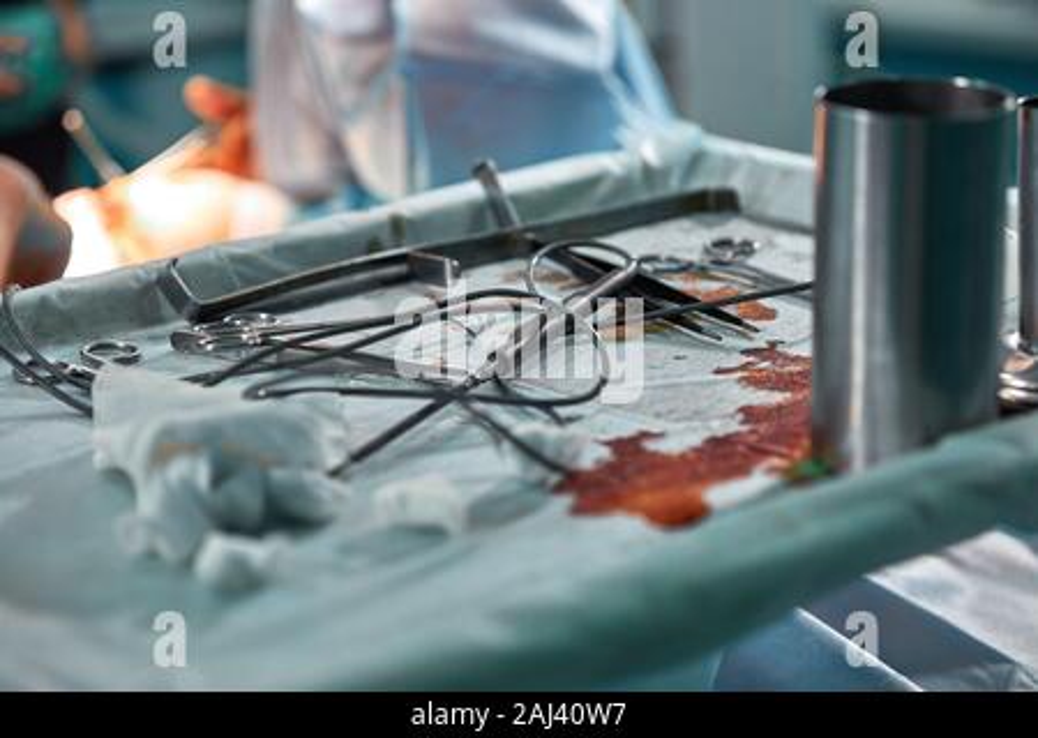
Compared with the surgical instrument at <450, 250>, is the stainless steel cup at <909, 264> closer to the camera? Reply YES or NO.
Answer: YES
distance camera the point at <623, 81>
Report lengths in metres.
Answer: approximately 1.637 metres
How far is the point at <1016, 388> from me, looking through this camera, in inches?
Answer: approximately 36.1 inches
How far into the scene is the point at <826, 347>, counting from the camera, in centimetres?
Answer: approximately 86.4 centimetres
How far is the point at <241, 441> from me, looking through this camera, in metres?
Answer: approximately 0.846 metres
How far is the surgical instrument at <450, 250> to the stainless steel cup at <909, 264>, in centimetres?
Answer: approximately 31.4 centimetres
